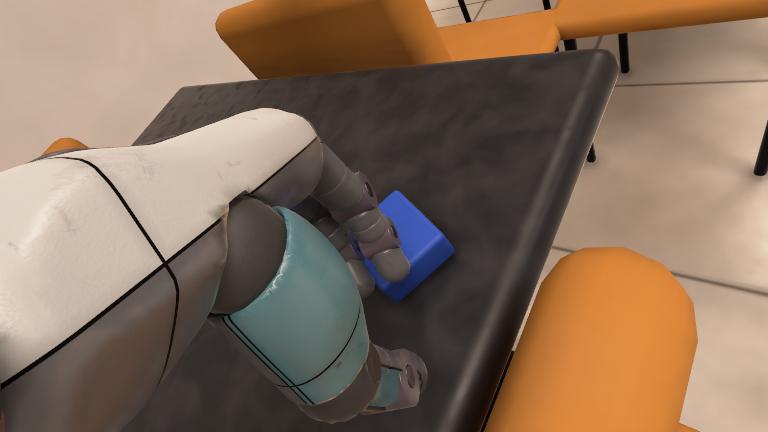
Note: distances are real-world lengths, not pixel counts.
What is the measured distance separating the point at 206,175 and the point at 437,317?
21.5 cm

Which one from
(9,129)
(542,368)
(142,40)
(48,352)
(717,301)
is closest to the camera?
(48,352)

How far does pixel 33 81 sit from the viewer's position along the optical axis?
1170 mm

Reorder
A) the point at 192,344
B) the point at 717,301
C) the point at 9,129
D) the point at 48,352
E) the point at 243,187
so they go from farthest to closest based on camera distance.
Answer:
1. the point at 9,129
2. the point at 717,301
3. the point at 192,344
4. the point at 243,187
5. the point at 48,352

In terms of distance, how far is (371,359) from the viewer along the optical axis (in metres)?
0.129

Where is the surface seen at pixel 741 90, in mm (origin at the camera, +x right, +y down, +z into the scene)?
(946, -332, 1043)

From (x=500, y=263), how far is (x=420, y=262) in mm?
55

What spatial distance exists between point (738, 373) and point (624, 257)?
0.876 meters

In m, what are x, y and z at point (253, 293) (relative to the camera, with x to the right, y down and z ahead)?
(-0.031, 0.018, 0.094)

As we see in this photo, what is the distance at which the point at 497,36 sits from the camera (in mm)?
886

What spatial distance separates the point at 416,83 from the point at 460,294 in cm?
26.3

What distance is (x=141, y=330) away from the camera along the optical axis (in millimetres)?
68

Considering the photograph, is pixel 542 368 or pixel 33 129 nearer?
pixel 542 368

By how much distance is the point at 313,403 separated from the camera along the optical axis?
11.6 centimetres

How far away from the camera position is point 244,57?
0.732 meters

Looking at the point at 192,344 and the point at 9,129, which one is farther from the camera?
the point at 9,129

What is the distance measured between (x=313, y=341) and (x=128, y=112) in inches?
62.09

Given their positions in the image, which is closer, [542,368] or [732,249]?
[542,368]

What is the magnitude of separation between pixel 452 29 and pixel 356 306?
1026mm

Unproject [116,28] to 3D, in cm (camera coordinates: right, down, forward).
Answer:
(-88.1, -61.7, 129.7)

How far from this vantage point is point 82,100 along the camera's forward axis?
1.264m

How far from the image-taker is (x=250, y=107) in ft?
2.084

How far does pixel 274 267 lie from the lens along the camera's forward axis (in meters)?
0.096
